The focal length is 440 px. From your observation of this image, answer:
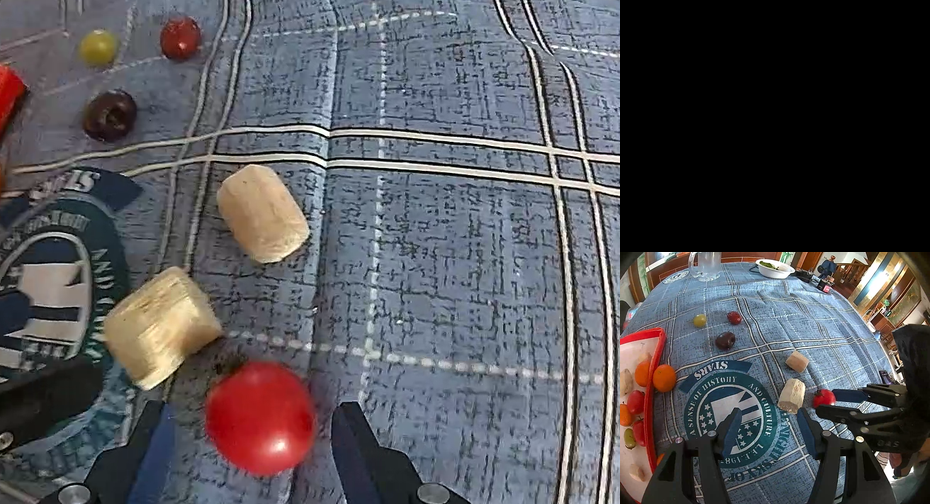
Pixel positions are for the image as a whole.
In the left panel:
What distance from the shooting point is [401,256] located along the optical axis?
14.8 cm

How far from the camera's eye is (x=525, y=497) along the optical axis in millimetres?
106

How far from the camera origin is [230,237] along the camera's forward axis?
0.536 feet

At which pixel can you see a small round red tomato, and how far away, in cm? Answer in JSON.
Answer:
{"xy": [260, 427], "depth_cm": 11.0}

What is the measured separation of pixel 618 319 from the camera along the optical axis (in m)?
0.122

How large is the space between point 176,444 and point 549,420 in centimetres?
12.5

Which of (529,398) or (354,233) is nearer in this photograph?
(529,398)

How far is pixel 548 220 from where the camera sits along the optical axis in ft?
0.463

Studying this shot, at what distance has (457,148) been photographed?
160mm

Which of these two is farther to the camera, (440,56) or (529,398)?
(440,56)

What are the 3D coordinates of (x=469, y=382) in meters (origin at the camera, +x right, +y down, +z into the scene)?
(0.051, 0.039, 0.126)

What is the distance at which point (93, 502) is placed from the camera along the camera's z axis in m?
0.063

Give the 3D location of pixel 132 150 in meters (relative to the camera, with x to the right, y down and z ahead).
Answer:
(-0.084, -0.051, 0.195)

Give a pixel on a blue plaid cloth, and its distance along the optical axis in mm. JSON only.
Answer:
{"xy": [486, 208], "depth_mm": 149}

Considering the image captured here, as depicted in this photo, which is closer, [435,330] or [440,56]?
[435,330]

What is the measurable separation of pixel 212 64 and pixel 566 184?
172 mm

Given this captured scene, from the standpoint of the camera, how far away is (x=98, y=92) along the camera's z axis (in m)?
0.221

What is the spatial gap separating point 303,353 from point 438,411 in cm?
4.8

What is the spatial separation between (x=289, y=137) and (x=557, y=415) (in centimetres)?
14.4
